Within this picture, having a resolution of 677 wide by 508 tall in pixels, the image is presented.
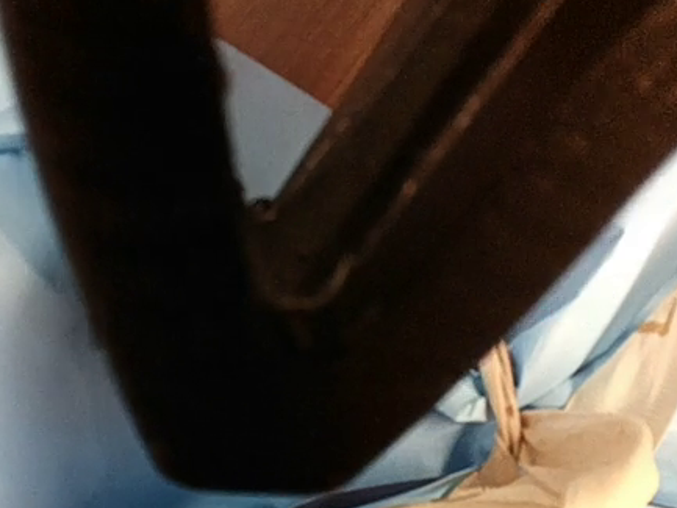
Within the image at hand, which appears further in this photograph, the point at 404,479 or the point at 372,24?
the point at 372,24

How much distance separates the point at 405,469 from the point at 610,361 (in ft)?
0.15

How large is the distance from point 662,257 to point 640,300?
1.1 cm

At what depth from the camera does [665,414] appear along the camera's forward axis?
85mm

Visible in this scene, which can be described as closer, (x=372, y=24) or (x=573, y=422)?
(x=573, y=422)

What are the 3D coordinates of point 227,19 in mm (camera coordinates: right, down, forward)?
(-55, -118, 243)

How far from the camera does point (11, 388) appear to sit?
3.00 inches

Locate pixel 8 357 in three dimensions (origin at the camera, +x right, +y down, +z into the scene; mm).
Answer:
(-55, 16, 74)

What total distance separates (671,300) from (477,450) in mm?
49

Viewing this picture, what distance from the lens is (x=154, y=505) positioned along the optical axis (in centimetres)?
9.7

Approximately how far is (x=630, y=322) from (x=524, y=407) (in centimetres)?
2.7

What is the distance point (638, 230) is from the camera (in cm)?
9.4

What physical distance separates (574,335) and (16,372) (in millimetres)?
99

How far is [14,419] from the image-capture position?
7.9 centimetres

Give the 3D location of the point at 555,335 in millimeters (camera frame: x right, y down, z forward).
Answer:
(40, 14, 90)

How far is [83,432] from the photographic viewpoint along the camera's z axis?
87 millimetres

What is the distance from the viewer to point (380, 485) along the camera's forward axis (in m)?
0.10

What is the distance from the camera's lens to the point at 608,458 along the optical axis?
0.217 ft

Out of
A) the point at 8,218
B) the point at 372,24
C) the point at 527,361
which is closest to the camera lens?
the point at 8,218

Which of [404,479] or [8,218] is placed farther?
[404,479]

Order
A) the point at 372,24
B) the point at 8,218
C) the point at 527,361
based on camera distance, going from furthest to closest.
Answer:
the point at 372,24 > the point at 527,361 > the point at 8,218

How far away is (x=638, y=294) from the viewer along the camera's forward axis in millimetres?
92

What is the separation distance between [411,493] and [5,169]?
3.56 inches
